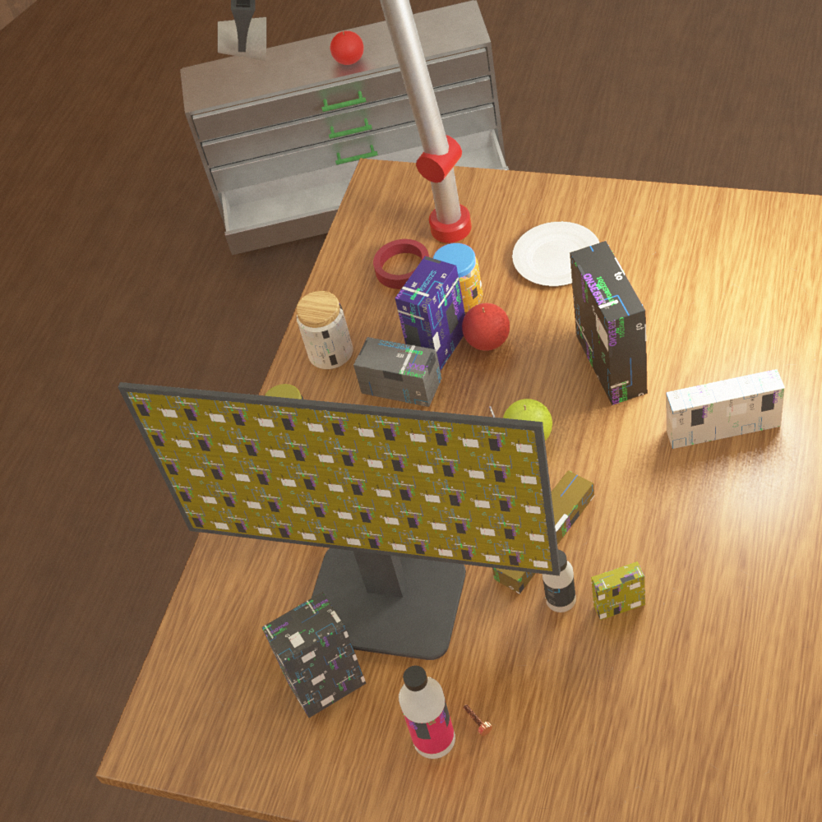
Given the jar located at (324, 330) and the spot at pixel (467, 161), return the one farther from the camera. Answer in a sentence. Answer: The spot at pixel (467, 161), it's more distant.
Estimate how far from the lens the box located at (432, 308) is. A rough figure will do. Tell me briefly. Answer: Close to 2.2 m.
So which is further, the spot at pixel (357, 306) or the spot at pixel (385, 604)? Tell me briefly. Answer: Probably the spot at pixel (357, 306).
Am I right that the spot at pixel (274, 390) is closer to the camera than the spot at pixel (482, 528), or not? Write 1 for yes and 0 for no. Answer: 0
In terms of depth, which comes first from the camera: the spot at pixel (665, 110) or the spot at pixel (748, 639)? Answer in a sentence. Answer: The spot at pixel (748, 639) sits closer.
